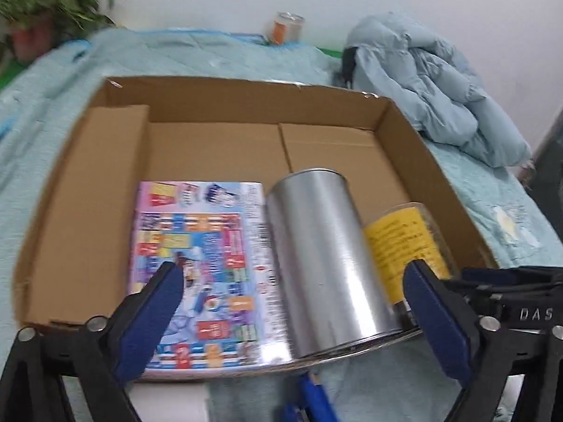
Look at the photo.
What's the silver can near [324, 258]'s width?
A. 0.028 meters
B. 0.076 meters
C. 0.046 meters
B.
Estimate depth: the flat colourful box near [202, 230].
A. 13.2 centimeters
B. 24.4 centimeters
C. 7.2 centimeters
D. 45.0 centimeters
B.
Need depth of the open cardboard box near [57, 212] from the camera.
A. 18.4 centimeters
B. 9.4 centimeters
A.
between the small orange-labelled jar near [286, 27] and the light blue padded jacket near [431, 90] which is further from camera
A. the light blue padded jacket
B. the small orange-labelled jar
B.
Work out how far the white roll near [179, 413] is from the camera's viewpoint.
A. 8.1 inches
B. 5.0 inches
B.
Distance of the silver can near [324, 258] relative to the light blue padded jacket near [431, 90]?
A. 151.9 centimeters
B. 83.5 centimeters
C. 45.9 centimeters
C.
